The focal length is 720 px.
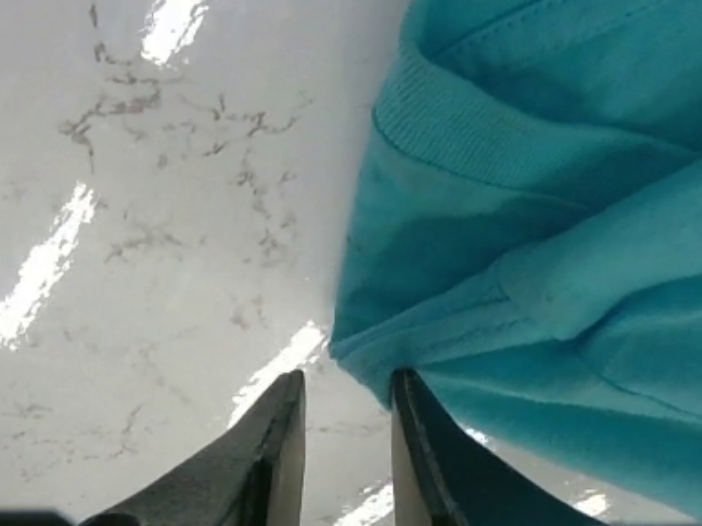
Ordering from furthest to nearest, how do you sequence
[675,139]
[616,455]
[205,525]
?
[616,455]
[675,139]
[205,525]

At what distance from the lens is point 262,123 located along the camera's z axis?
5.47 inches

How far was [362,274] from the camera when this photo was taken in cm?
15.3

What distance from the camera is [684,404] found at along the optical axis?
14.7 centimetres

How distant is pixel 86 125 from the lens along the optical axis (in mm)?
144

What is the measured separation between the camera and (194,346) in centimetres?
17.7

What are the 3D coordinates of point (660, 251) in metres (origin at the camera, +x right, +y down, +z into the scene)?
(0.055, -0.002, 0.126)

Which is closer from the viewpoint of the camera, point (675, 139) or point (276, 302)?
point (675, 139)

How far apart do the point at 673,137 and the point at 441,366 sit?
6.3cm

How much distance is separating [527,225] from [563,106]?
2.4cm

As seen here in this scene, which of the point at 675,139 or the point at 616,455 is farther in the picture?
the point at 616,455

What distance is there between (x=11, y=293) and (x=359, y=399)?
89 mm

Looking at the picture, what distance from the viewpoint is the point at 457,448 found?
0.102 metres

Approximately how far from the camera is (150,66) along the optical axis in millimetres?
135

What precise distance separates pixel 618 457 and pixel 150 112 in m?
0.126

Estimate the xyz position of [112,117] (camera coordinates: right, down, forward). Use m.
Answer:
(-0.047, -0.028, 0.142)

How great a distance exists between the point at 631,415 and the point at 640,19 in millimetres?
85

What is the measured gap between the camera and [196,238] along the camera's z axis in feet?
0.516

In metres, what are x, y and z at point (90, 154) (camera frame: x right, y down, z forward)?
(-0.053, -0.022, 0.148)

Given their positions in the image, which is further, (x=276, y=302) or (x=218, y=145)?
(x=276, y=302)

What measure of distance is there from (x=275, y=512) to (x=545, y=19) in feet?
0.287

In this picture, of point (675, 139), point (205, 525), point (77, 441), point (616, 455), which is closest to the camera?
point (205, 525)

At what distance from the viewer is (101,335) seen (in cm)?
17.9
